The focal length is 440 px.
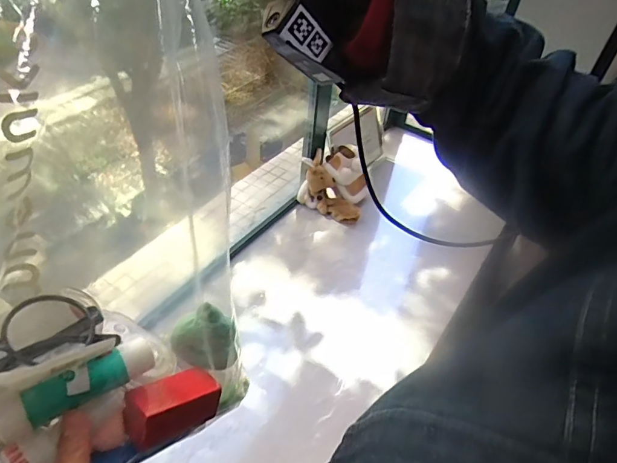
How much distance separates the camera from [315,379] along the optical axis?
41.94 inches

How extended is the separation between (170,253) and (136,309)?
0.676 feet

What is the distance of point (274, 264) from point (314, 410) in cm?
45.6

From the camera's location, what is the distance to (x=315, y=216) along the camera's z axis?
1.472 metres

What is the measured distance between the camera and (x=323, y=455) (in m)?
0.941

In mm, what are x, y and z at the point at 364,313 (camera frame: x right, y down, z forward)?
(152, 224, 1203)

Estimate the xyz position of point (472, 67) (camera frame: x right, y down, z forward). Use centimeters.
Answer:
(11.4, -11.4, 30.4)

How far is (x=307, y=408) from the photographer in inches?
39.95

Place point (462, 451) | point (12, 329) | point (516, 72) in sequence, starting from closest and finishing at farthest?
1. point (462, 451)
2. point (12, 329)
3. point (516, 72)

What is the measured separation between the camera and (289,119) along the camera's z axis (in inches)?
76.42

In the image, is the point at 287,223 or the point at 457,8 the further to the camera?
the point at 287,223

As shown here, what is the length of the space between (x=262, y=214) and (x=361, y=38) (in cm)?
121.3

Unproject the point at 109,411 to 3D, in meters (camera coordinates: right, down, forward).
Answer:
(-0.131, 0.118, 0.291)

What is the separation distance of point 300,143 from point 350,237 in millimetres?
547

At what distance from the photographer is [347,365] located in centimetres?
110.1

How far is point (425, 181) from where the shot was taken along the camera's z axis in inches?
67.74

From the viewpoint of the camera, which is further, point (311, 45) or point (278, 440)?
point (278, 440)

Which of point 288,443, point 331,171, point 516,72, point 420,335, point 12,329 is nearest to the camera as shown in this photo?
point 12,329

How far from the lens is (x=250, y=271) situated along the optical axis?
1284mm

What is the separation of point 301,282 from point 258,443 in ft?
1.547

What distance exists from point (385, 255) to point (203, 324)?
43.48 inches

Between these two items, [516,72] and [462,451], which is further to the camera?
[516,72]

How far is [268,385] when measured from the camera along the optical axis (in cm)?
104.6
